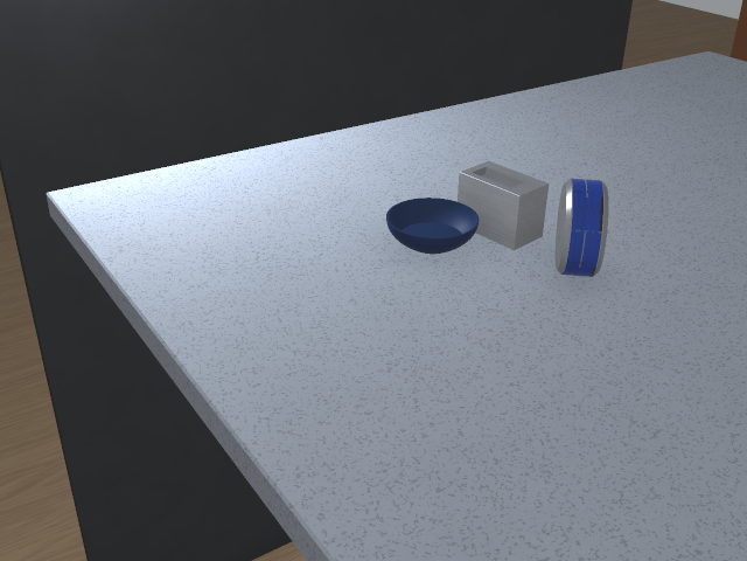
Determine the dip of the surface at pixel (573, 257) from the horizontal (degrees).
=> 78 degrees
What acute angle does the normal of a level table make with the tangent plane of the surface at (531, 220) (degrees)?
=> 0 degrees
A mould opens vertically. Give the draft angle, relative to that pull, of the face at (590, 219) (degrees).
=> 36 degrees
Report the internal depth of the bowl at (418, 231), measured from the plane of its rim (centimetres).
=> 2 cm
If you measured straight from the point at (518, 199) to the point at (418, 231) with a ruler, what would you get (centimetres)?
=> 10 cm
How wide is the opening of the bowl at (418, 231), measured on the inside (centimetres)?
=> 8 cm
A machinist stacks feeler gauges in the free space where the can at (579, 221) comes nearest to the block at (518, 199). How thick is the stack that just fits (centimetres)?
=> 2 cm
